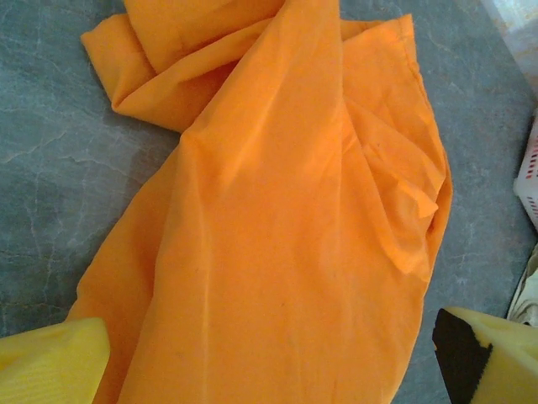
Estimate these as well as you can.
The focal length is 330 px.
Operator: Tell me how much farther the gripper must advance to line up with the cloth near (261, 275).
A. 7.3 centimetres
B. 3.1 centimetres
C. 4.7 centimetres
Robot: A.
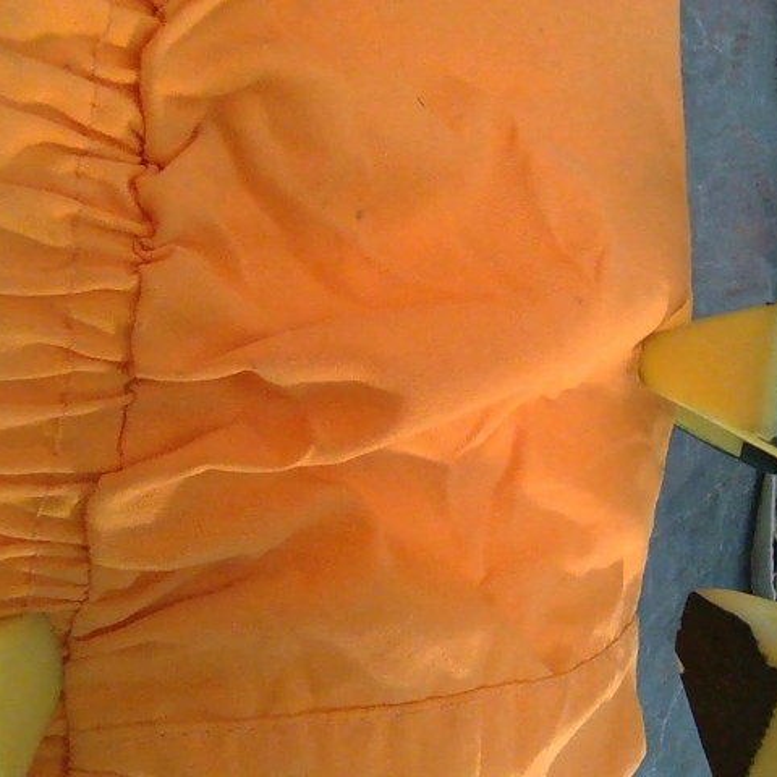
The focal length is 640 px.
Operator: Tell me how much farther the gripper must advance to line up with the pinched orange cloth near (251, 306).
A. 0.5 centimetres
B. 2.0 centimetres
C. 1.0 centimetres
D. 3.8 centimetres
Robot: D.
